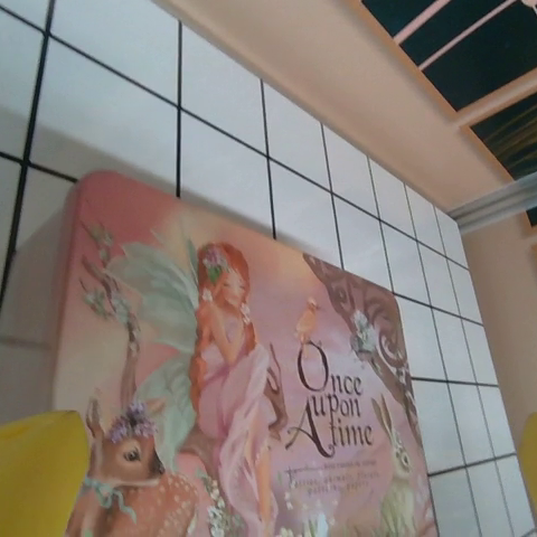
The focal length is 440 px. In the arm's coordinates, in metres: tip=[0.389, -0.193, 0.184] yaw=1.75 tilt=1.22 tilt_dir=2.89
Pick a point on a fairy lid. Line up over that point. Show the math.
Fairy lid: pixel (243, 369)
Going straight down, the gripper lands at: (102, 468)
Offset right in the picture ≈ 0.057 m
Offset up in the picture ≈ 0.049 m
Picture right, in the arm's axes = (cos(yaw), sin(yaw)) = (cos(1.75), sin(1.75)) = (-0.178, 0.984)
Picture up, in the arm's axes = (-sin(yaw), cos(yaw)) = (-0.984, -0.178)
Move = offset right · picture right + offset up · picture up = 0.057 · (-0.178, 0.984) + 0.049 · (-0.984, -0.178) = (-0.058, 0.047) m
New position = tip + move = (0.389, -0.193) + (-0.058, 0.047) = (0.331, -0.146) m
Distance to move = √((-0.058)² + 0.047²) = 0.075 m
Already lined up (within 0.02 m)? 0.075 ≥ 0.02, so no
